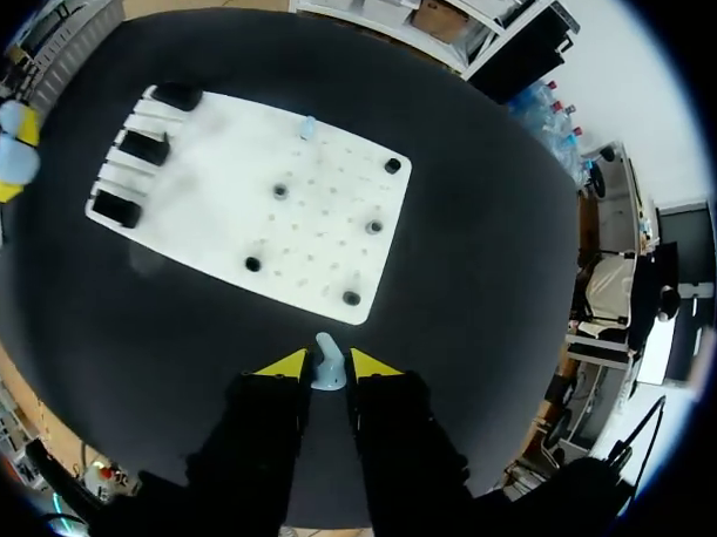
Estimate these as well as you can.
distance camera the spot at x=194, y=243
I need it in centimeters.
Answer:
Roughly 16.6 cm from the viewpoint.
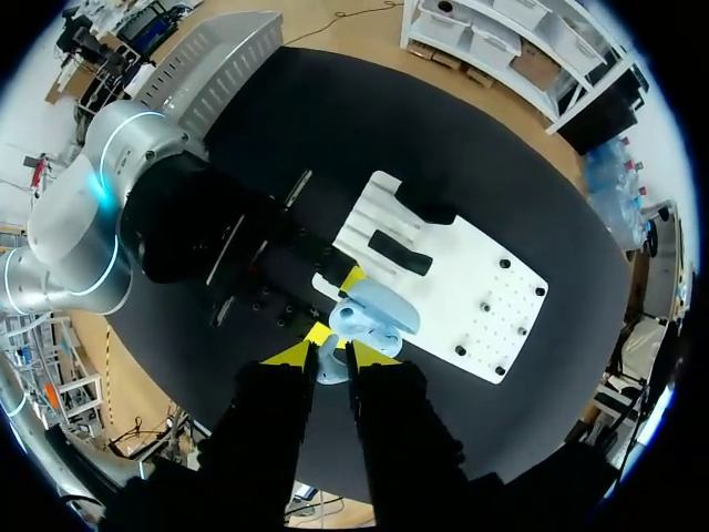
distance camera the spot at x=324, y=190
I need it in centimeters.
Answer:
Roughly 27.3 cm from the viewpoint.
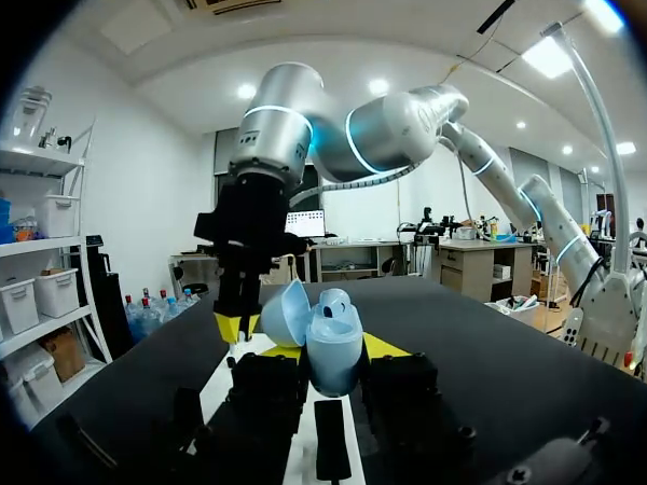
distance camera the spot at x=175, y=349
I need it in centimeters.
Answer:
Roughly 27.3 cm from the viewpoint.
